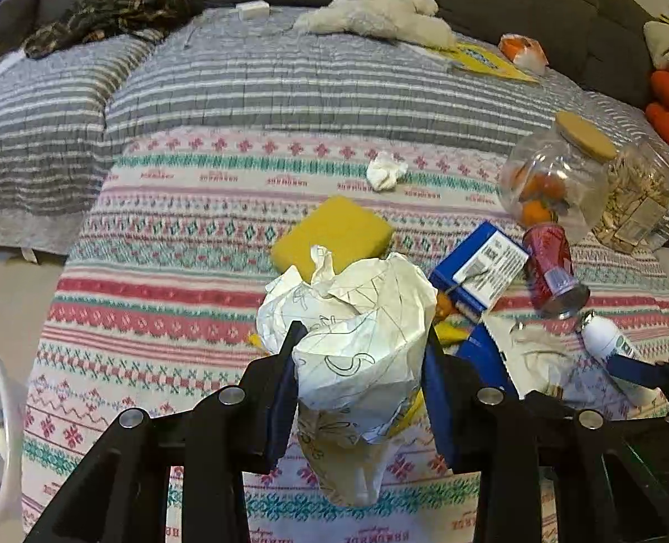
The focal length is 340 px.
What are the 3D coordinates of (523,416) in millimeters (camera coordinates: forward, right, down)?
(67, 43, 35)

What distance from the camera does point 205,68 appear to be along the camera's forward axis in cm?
37.4

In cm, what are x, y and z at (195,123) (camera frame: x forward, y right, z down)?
(37.0, -17.4, -17.7)

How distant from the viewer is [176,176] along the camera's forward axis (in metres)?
0.319

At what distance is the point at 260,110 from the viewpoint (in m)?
0.378

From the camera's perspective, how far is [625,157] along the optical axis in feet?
1.007

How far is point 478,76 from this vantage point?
441mm

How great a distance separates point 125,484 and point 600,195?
1.439 feet

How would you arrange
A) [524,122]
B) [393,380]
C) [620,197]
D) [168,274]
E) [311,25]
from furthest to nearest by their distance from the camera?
[311,25], [524,122], [620,197], [168,274], [393,380]

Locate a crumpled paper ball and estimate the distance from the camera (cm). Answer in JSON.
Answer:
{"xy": [357, 334], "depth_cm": 10.8}

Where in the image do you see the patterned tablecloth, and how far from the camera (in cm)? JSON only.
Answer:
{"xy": [169, 285], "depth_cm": 25.2}

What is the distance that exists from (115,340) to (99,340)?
1.5 cm

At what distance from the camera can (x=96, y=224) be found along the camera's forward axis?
0.277 metres

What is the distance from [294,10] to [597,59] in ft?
3.065

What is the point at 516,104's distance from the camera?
1.382 ft

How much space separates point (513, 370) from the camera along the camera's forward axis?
8.12 inches

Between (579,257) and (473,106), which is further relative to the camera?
(473,106)

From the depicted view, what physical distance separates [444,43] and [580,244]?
0.419 metres
